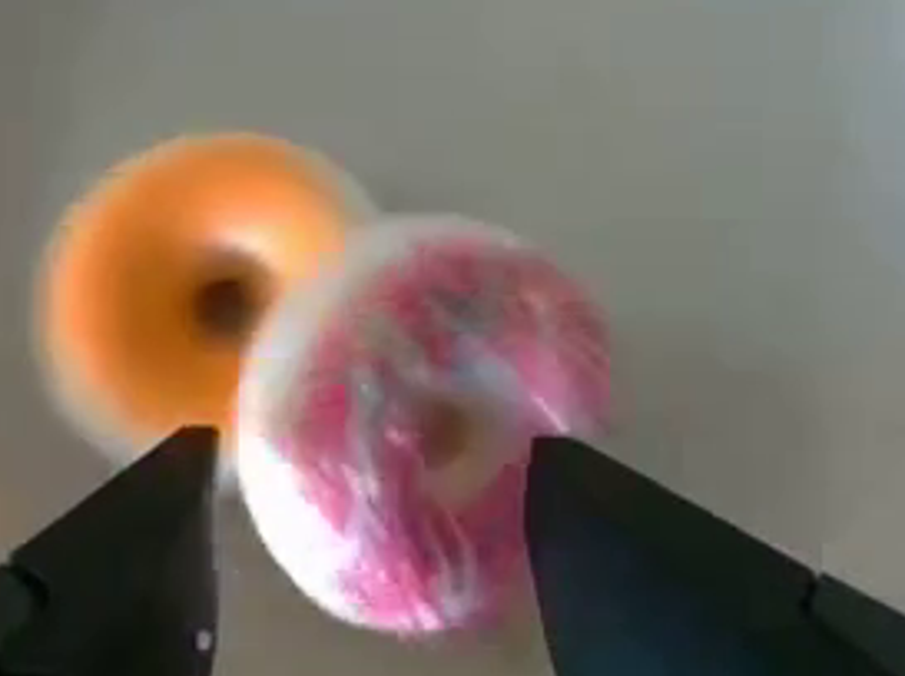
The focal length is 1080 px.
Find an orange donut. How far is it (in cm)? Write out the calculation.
Location: (180, 293)
Opposite edges: (80, 426), (261, 136)
Apparent size = √((261 − 80)² + (426 − 136)²) = 342 px
Real size ≈ 4.5 cm
Depth = focal length × real size / apparent size = 1080 × 4.5 / 342 = 14.2 cm
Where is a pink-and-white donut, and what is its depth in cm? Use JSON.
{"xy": [429, 415], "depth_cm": 11.5}
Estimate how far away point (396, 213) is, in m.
0.154
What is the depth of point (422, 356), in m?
0.116
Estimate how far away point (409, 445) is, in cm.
11.4
